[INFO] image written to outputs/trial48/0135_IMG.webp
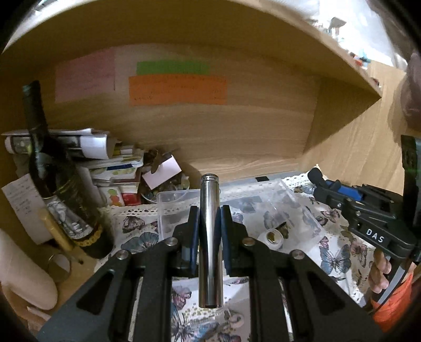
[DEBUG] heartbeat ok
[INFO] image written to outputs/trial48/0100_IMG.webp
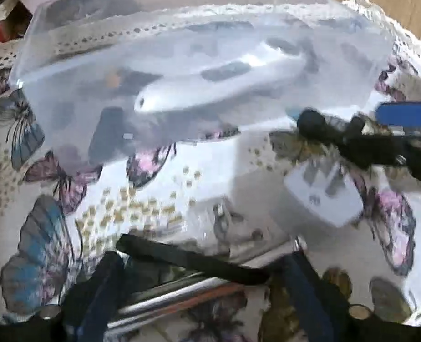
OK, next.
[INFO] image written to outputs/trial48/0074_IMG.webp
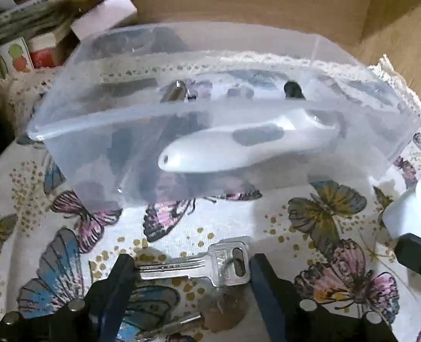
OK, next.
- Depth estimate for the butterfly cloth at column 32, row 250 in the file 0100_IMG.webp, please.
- The range from the camera to the butterfly cloth at column 32, row 250 in the file 0100_IMG.webp is 4.8 inches.
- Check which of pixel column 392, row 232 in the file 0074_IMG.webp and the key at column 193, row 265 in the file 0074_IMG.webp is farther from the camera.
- Of pixel column 392, row 232 in the file 0074_IMG.webp and the key at column 193, row 265 in the file 0074_IMG.webp, the more remote from the camera is pixel column 392, row 232 in the file 0074_IMG.webp.
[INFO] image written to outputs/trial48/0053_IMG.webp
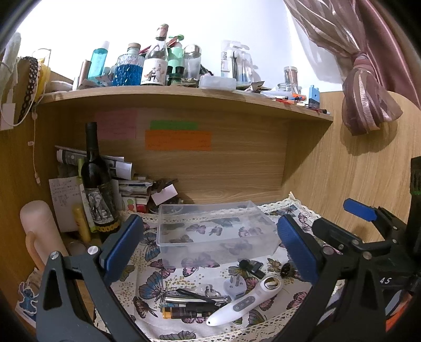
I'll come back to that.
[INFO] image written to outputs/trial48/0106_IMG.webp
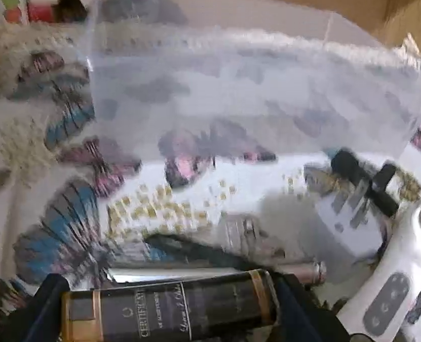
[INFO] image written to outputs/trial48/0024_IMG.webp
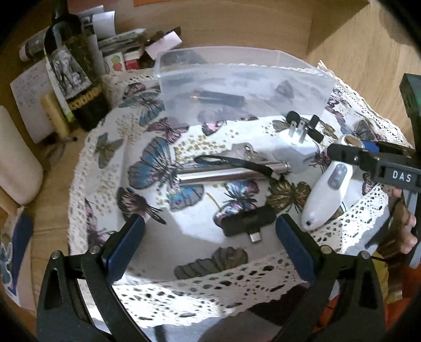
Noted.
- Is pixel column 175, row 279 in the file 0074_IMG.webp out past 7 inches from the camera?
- No
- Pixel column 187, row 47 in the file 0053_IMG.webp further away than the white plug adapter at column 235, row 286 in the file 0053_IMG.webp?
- Yes
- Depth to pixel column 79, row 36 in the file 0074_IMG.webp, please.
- Pixel column 79, row 36 in the file 0074_IMG.webp has a depth from the camera of 7.9 inches.
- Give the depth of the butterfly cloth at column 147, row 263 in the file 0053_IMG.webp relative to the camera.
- The camera sees the butterfly cloth at column 147, row 263 in the file 0053_IMG.webp at a depth of 10.9 inches.
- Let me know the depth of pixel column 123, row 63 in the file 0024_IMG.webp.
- Relative to the camera, pixel column 123, row 63 in the file 0024_IMG.webp sits at a depth of 8.5 inches.
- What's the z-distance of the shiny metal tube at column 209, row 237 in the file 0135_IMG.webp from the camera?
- Measured from the camera, the shiny metal tube at column 209, row 237 in the file 0135_IMG.webp is 4.1 inches away.
